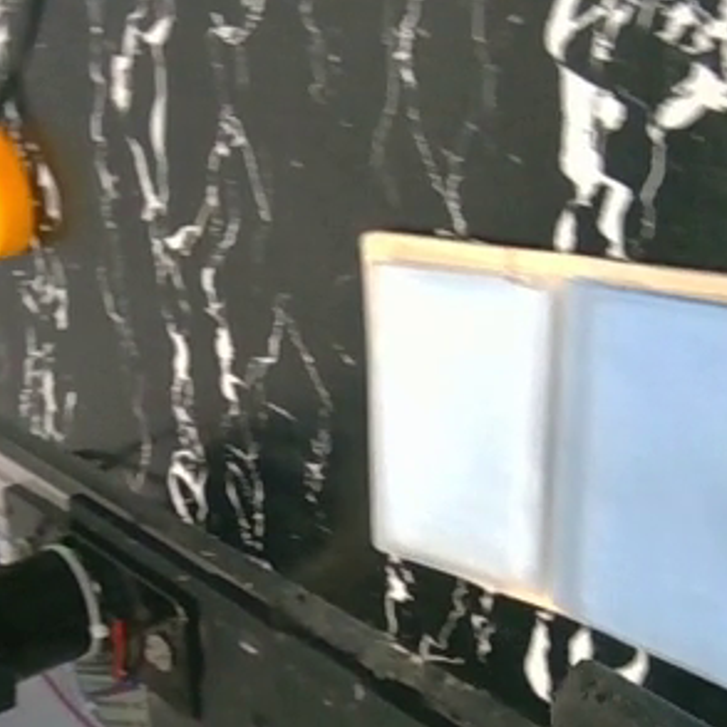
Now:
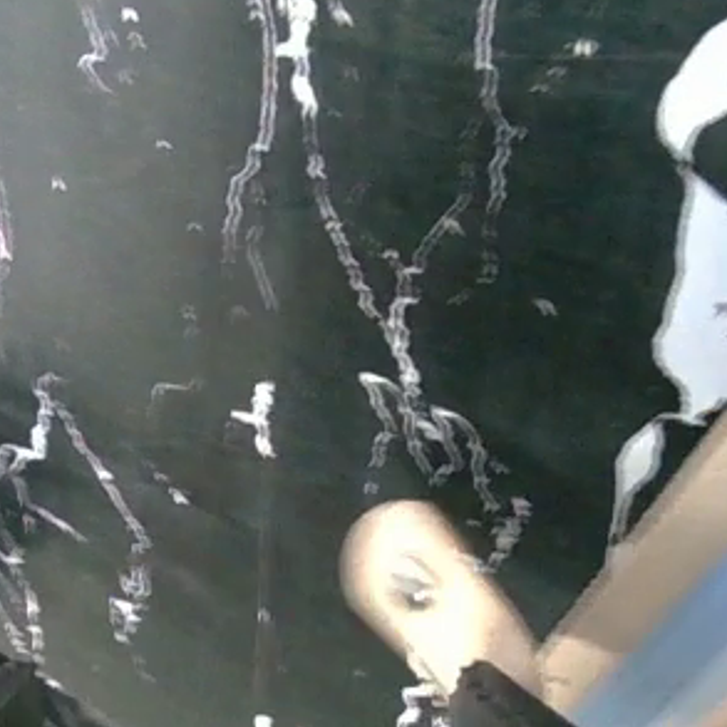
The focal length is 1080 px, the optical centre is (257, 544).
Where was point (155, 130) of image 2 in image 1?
[343, 118]
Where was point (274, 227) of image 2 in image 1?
[394, 154]
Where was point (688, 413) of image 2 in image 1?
[580, 198]
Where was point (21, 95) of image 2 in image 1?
[282, 117]
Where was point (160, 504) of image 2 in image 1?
[336, 370]
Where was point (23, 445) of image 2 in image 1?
[264, 355]
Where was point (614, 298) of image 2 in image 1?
[541, 144]
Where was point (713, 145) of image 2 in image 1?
[568, 49]
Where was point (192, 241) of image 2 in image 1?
[358, 177]
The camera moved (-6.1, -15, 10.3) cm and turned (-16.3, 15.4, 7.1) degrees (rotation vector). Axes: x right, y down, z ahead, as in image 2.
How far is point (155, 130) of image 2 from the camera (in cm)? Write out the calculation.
Match in image 1: (343, 118)
Lens distortion: small
With the camera's turn undone = (343, 118) rotated by (16.3, -15.4, -7.1) degrees = (-50, -301)
Parallax in y = -301 − 130 = -431 px
Pixels from centre = -301 − 544 = -845 px
Depth = (focal length × move down − pixels from centre × move ahead) ÷ parallax = (1080 × (-15) − (-845) × 10.3) ÷ (-431) = (-16200 − (-8703.5)) ÷ (-431) = -7496.5 ÷ (-431) = 17.4 cm
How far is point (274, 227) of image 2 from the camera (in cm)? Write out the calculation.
Match in image 1: (394, 154)
Lens distortion: small
With the camera's turn undone = (394, 154) rotated by (16.3, -15.4, -7.1) degrees = (19, -249)
Parallax in y = -249 − 227 = -476 px
Pixels from centre = -249 − 544 = -793 px
Depth = (focal length × move down − pixels from centre × move ahead) ÷ parallax = (1080 × (-15) − (-793) × 10.3) ÷ (-476) = (-16200 − (-8167.9)) ÷ (-476) = -8032.1 ÷ (-476) = 16.9 cm
